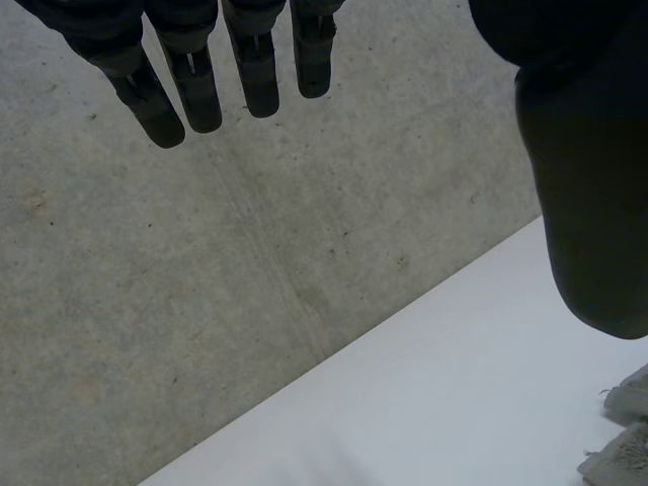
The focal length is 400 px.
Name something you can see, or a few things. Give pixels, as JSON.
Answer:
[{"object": "towel", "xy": [624, 437]}]

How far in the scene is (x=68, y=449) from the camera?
1.718 feet

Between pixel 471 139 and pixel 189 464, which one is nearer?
pixel 189 464

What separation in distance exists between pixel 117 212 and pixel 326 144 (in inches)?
13.48

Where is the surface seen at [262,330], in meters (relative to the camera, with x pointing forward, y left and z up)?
(0.623, 0.097, -0.132)

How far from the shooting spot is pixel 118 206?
561 mm

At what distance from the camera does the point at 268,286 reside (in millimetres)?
631

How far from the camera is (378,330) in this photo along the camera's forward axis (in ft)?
2.19

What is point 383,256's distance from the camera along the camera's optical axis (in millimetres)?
704

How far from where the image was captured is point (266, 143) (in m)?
0.64

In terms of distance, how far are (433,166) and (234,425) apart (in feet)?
1.85

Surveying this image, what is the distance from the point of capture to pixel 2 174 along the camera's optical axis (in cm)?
51.5

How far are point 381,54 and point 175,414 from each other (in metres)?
0.69

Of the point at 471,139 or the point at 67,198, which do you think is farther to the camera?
the point at 471,139

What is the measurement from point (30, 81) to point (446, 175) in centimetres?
67.5

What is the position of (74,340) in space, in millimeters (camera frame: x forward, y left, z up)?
(533, 339, -128)

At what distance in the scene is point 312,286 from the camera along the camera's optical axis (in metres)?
0.66
